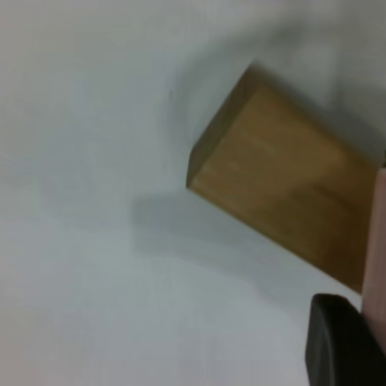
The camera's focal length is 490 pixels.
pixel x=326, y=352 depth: 10 centimetres
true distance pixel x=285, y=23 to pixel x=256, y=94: 3 centimetres
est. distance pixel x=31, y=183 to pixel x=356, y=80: 11 centimetres
